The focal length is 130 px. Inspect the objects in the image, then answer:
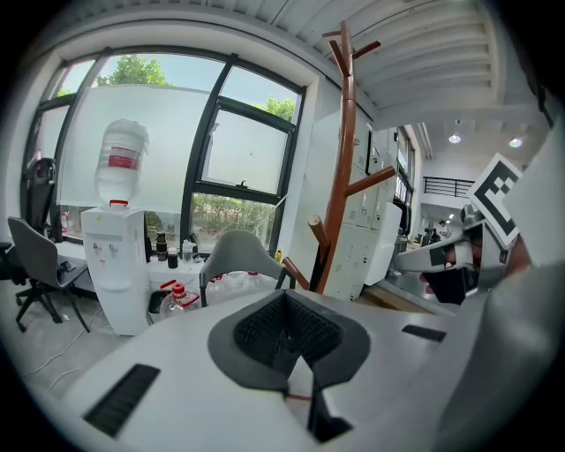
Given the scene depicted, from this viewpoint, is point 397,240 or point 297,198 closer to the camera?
point 297,198

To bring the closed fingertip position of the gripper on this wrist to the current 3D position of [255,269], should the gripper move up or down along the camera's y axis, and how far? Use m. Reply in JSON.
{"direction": "down", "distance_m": 0.237}

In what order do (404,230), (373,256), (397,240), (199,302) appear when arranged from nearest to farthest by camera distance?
(199,302) → (373,256) → (397,240) → (404,230)

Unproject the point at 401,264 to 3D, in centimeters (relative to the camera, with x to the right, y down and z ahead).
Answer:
(16.5, 5.4, 14.6)

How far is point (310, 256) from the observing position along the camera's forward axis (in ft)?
3.27

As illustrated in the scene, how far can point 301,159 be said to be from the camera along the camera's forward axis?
4.031 ft

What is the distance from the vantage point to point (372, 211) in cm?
109.7

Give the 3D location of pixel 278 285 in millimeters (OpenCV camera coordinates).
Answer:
(-25, 391, 826)

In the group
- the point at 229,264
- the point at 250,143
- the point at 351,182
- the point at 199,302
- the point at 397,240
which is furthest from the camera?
the point at 397,240

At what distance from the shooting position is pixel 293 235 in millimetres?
1223

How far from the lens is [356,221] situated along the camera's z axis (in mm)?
997

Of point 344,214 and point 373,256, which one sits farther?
point 373,256

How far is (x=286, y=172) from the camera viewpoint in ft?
4.48

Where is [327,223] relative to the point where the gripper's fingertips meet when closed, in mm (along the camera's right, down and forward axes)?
(76, -57, 128)

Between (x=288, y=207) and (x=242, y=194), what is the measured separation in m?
0.47

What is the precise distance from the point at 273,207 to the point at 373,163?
107.2 centimetres

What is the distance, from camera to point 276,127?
1.24m

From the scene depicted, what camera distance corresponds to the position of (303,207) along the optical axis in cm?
113.8

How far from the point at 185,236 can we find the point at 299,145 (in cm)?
140.7

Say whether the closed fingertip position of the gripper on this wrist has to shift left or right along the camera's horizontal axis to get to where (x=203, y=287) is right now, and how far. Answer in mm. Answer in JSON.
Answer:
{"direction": "left", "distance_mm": 325}

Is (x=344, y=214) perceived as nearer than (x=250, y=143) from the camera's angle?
Yes

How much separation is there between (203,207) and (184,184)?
0.26 metres

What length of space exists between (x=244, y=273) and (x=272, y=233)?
0.62 meters

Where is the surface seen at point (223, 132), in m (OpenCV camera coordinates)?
(-0.536, -0.851, 1.026)

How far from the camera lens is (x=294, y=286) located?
720 millimetres

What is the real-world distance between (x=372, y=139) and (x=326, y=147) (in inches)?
18.10

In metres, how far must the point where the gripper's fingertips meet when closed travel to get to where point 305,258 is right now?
0.97
